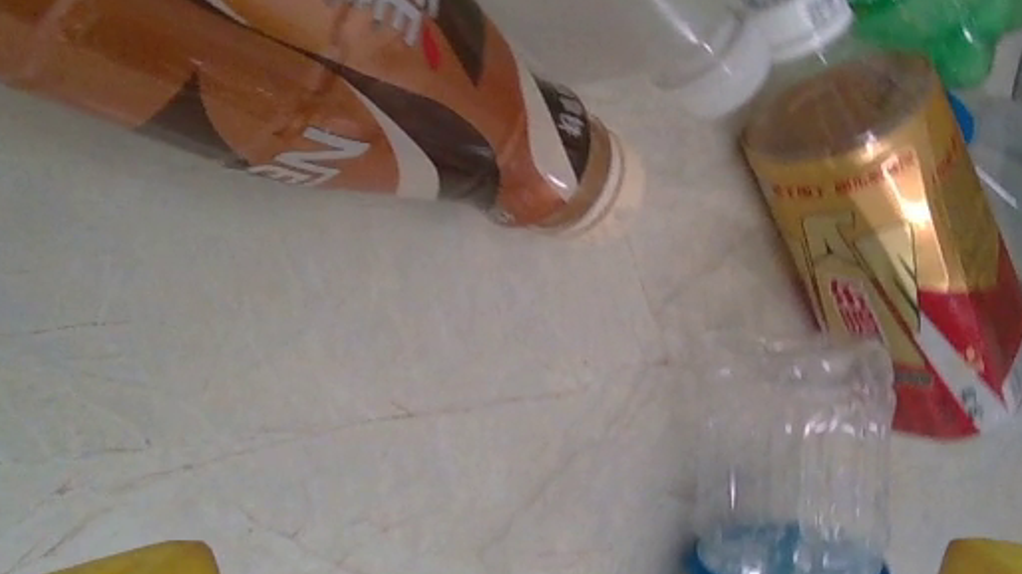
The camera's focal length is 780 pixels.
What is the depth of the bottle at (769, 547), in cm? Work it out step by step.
Physical span ~ 5.8 cm
Edge pixels: (696, 546), (883, 549)
Apparent span = sqrt((883 - 696)**2 + (549 - 546)**2) = 187 px
Depth = focal length * physical span / apparent span = 780 * 5.8 / 187 = 24.2 cm
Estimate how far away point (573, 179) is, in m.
0.18
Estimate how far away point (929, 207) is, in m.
0.24
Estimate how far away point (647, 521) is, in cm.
26.1
